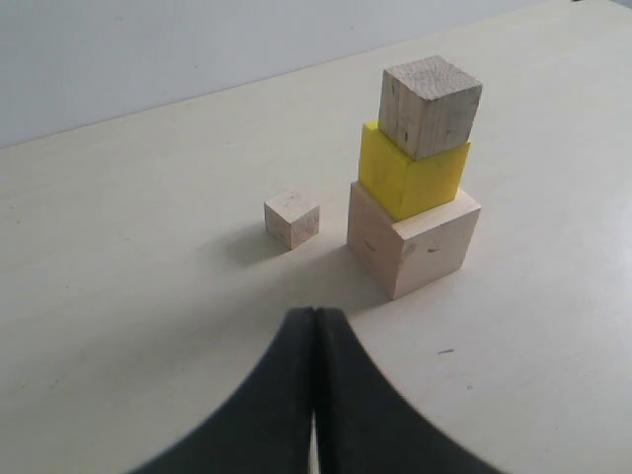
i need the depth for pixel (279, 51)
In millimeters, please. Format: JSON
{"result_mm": 713}

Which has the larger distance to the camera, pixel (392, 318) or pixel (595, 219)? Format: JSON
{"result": "pixel (595, 219)"}

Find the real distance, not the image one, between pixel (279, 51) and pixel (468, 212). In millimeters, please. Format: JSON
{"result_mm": 429}

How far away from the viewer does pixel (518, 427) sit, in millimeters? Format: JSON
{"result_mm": 355}

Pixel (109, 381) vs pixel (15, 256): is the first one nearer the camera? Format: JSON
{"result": true}

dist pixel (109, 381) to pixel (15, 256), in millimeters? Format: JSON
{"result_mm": 184}

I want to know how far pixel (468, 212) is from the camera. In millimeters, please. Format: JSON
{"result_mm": 402}

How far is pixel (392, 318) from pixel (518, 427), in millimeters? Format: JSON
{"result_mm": 122}

